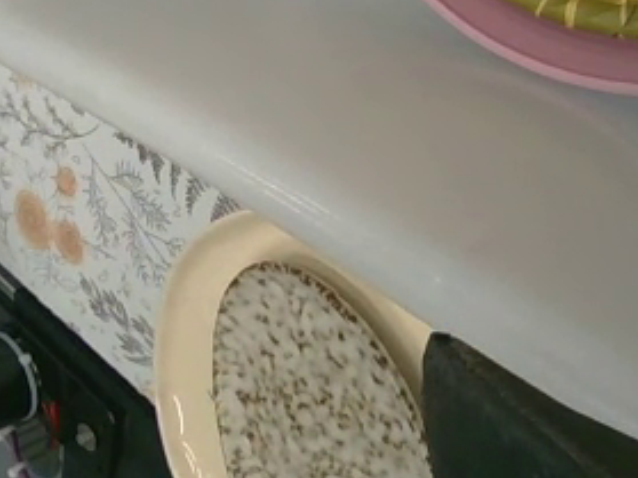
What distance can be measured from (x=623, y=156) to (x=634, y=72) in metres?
0.024

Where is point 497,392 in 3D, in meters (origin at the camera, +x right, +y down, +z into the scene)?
(0.022, 0.019, 0.117)

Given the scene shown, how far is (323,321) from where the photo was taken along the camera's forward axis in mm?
326

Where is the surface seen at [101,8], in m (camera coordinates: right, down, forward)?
(-0.069, -0.074, 0.280)

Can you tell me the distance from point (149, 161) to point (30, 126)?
4.43 inches

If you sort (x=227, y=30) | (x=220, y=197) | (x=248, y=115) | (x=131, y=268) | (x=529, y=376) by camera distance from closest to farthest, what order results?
(x=529, y=376)
(x=248, y=115)
(x=227, y=30)
(x=220, y=197)
(x=131, y=268)

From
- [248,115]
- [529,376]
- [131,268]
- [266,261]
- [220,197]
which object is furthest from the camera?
[131,268]

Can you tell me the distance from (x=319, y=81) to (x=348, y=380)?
12.1 cm

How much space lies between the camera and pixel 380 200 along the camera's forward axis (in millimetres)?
207

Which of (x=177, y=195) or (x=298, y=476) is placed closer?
(x=298, y=476)

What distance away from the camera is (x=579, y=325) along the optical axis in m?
0.181

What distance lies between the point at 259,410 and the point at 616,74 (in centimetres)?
19.3

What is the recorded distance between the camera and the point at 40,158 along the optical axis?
0.525 m

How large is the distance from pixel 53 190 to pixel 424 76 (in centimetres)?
32.4

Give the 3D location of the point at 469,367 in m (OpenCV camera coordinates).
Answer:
(0.021, 0.018, 0.129)

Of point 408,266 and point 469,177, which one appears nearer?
point 408,266

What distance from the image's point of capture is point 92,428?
0.566 metres

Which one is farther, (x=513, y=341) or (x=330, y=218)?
(x=330, y=218)

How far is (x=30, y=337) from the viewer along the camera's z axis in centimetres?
58.7

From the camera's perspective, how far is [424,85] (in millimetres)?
257

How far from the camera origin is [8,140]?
0.544 meters

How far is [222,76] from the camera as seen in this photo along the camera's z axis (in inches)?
9.76
